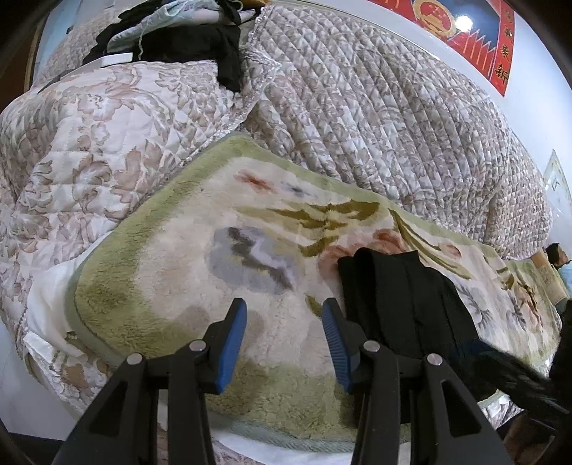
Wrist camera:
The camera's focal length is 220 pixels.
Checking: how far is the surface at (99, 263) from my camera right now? Roughly 5.5 inches.
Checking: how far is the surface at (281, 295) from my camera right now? Roughly 7.6 inches.
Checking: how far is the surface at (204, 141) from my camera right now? Roughly 13.2 inches.
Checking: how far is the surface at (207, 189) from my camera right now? Roughly 10.3 inches.
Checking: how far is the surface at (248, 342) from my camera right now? Roughly 5.9 inches.
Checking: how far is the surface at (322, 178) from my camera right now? Roughly 18.4 inches.
